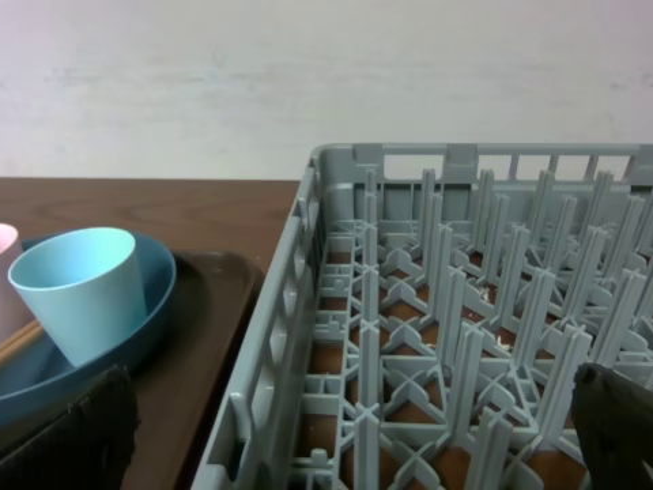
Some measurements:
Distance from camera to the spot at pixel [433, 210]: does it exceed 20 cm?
yes
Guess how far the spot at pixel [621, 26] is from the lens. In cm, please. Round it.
48 cm
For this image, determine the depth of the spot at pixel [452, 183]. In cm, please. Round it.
44 cm
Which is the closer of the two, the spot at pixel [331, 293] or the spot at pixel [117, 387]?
the spot at pixel [117, 387]
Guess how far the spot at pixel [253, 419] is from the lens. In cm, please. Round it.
19 cm
